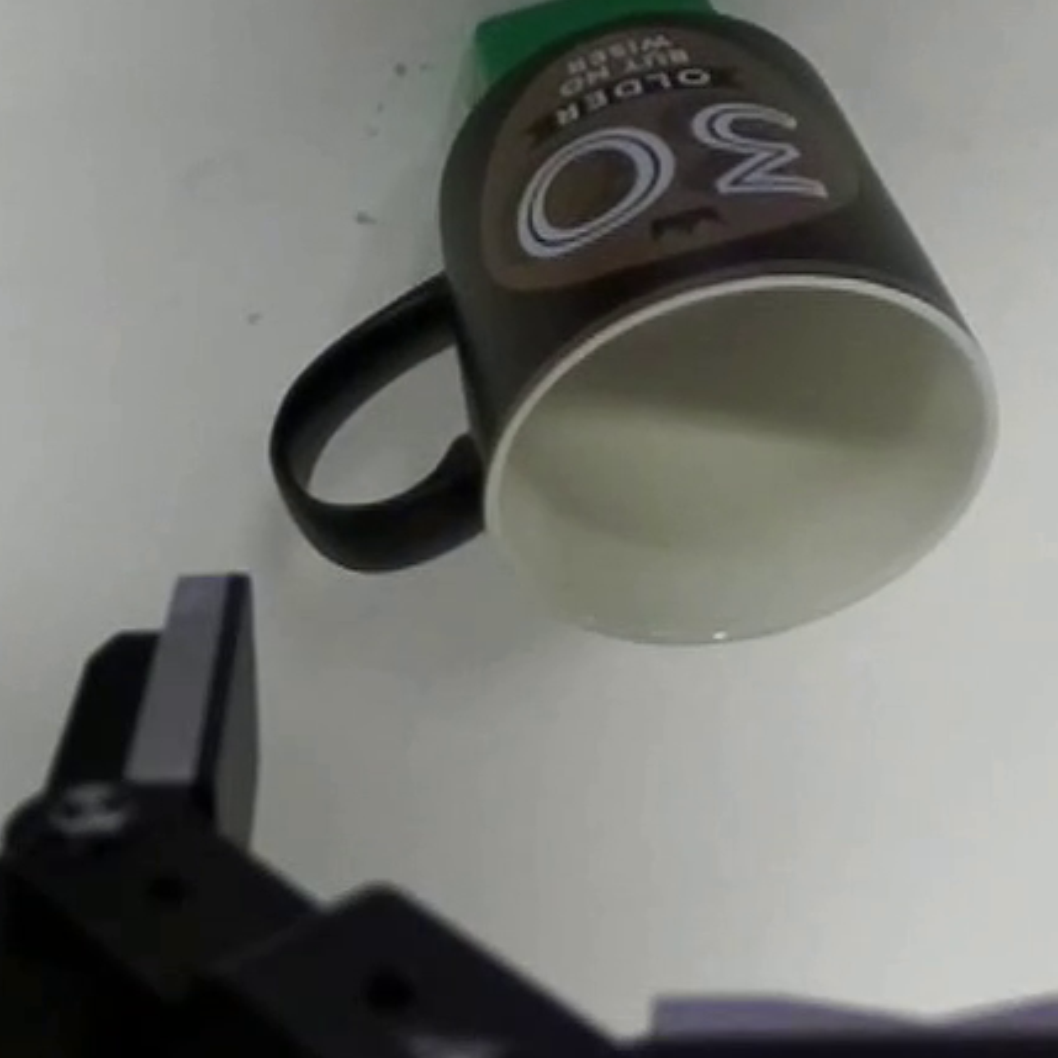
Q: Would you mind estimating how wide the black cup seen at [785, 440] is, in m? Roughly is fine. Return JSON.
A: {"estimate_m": 0.11}
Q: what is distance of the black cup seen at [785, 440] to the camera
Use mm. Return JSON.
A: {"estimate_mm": 323}
